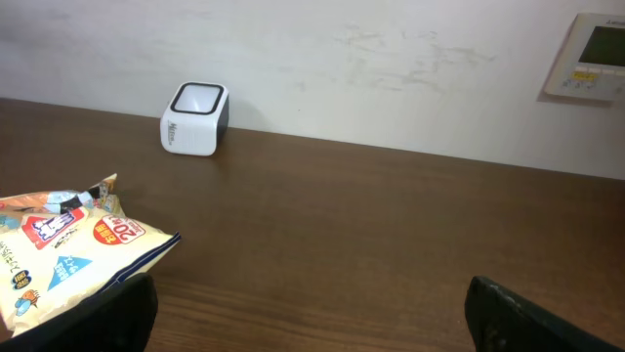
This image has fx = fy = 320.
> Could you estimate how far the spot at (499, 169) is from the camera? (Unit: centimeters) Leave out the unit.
59.7
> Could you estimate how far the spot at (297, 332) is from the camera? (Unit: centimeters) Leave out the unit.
26.6
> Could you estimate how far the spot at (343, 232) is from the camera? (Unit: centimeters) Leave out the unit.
38.9
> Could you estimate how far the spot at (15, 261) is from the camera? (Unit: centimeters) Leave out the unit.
24.3
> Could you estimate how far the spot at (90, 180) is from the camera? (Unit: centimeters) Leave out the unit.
43.2
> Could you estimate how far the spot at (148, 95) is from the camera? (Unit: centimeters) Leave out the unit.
63.4
